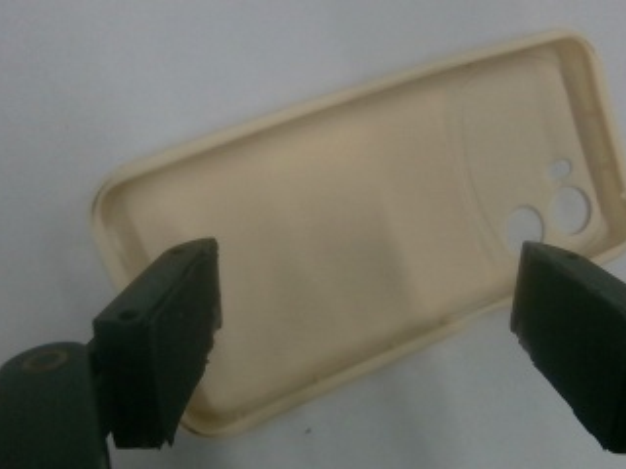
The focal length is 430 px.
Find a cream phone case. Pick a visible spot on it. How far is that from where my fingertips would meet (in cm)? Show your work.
Where the fingertips would meet: pixel (361, 258), depth ≈ 11.2 cm
Cream phone case: pixel (374, 225), depth ≈ 13.9 cm
Forward = object depth − fingertip depth = 13.9 − 11.2 = 2.7 cm
Right of the fingertips ≈ 0.6 cm
Down from the fingertips ≈ -0.9 cm
Straight-line distance = √(forward² + right² + down²) = √(2.7² + 0.6² + (-0.9)²) = 2.9 cm
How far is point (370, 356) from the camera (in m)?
0.135
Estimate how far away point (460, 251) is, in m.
0.146
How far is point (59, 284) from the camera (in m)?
0.118
